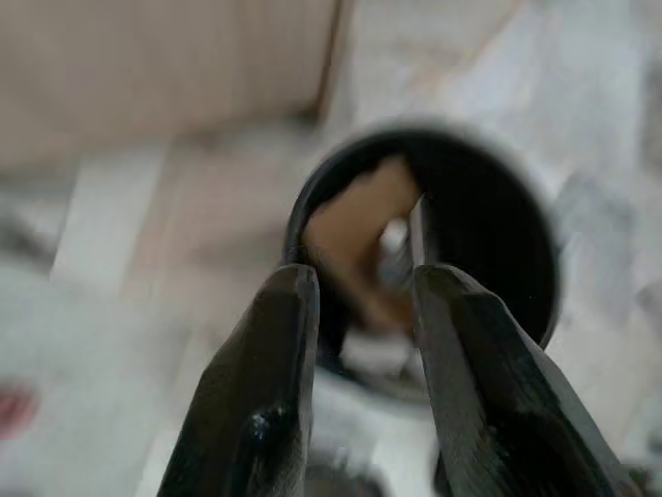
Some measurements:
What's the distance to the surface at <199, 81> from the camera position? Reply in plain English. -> About 54.6 centimeters from the camera.
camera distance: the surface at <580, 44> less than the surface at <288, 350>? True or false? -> false
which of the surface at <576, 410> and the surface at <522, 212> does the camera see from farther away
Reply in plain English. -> The surface at <522, 212> is the more distant one.
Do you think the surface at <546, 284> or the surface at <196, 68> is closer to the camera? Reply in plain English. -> The surface at <546, 284>, by the look of it.
